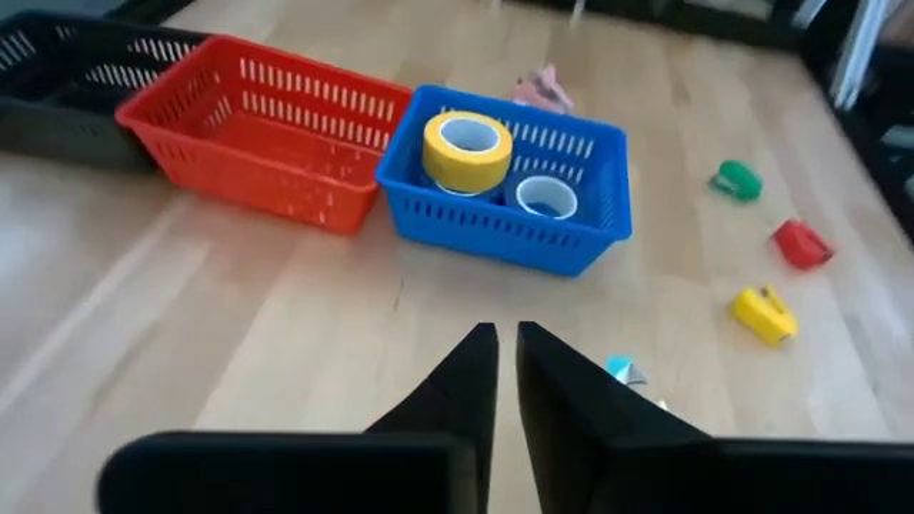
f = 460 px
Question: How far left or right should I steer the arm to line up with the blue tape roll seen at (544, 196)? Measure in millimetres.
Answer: Right by 50 millimetres

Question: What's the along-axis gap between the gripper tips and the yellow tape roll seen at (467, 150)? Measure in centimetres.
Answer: 24.4 centimetres

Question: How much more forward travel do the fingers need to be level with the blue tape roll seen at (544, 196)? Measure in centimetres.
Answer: 23.7 centimetres

